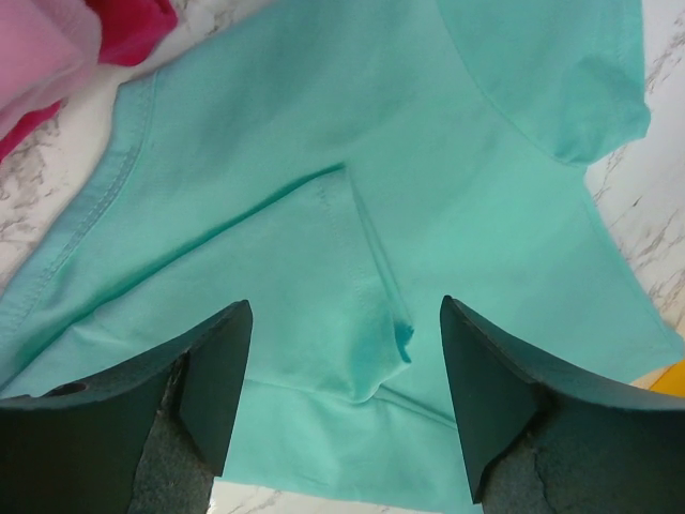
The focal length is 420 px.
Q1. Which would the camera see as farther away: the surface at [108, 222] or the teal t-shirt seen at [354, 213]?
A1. teal t-shirt seen at [354, 213]

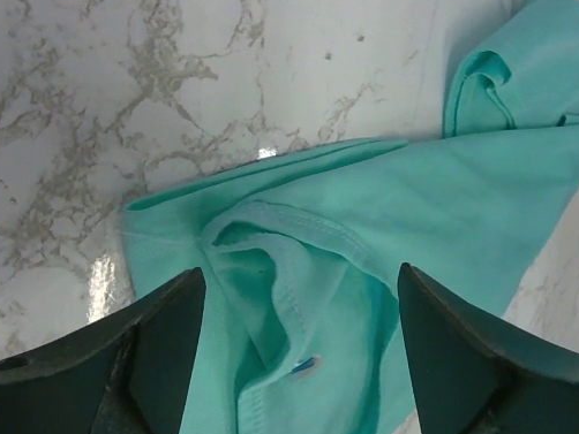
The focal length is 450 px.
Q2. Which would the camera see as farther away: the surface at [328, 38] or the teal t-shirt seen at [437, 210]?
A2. teal t-shirt seen at [437, 210]

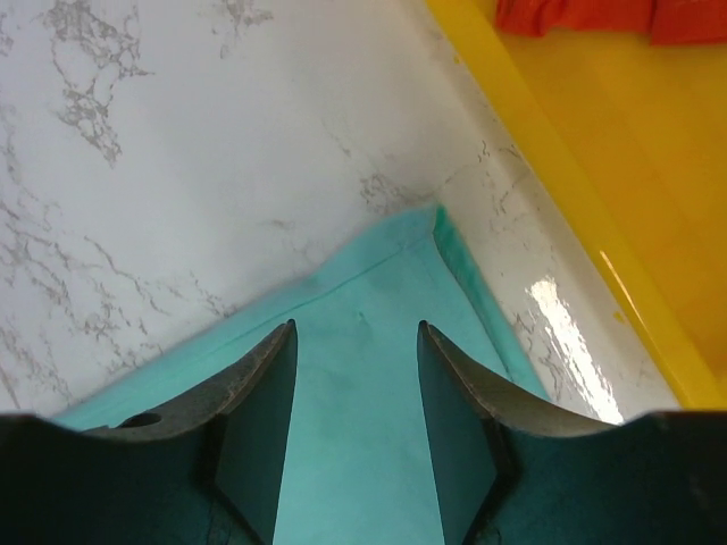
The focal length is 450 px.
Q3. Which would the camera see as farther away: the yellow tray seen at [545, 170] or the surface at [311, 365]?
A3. surface at [311, 365]

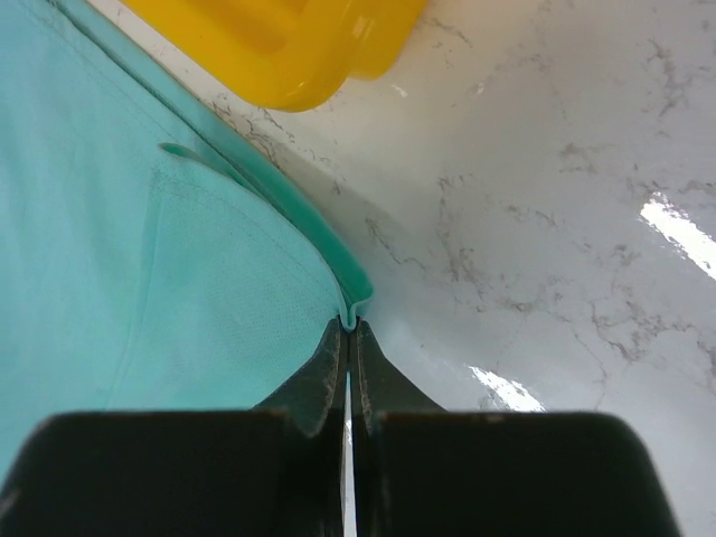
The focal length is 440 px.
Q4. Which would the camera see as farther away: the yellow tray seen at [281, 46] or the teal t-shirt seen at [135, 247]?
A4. teal t-shirt

